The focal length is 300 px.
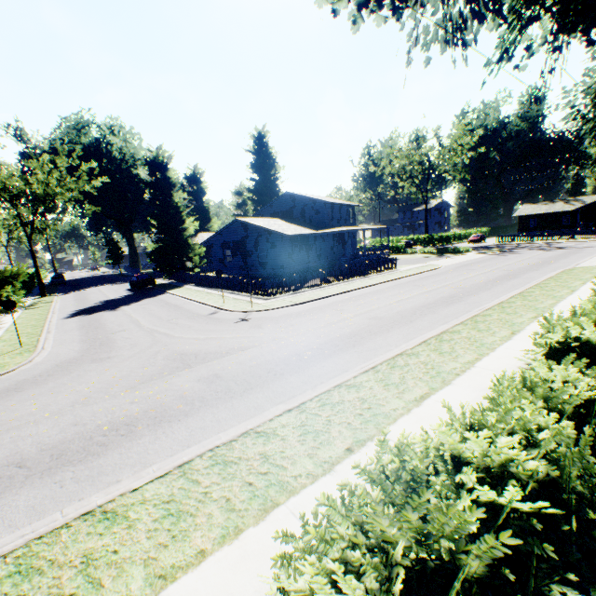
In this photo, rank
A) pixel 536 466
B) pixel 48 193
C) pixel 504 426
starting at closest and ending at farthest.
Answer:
pixel 536 466 < pixel 504 426 < pixel 48 193

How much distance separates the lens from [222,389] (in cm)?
826

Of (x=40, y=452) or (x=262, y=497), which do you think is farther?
(x=40, y=452)

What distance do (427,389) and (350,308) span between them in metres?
8.97

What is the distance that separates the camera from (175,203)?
34.8 metres

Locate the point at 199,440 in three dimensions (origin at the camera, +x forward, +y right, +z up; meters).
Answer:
(6.17, -2.03, -2.96)

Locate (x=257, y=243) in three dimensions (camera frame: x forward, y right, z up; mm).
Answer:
(31531, -4286, 5764)

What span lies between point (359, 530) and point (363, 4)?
24.6 ft

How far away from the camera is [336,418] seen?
629 centimetres

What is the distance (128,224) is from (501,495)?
76.1m

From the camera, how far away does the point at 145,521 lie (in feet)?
14.1

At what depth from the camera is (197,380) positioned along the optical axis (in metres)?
8.98

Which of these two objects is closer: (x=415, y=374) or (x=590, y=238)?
(x=415, y=374)

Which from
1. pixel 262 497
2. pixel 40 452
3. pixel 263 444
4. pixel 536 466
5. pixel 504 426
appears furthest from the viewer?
pixel 40 452

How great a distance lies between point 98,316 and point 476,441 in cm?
2328

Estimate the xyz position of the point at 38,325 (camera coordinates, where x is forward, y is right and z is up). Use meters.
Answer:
(18.81, -16.37, -1.73)

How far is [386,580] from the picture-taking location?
2611 mm

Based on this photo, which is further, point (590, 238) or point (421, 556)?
point (590, 238)

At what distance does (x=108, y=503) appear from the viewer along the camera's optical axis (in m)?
4.68

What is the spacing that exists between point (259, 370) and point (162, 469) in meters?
4.26

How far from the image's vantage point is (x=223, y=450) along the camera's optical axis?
564 cm

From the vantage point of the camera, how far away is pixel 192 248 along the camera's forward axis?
35406 millimetres

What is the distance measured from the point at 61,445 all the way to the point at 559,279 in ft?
77.8
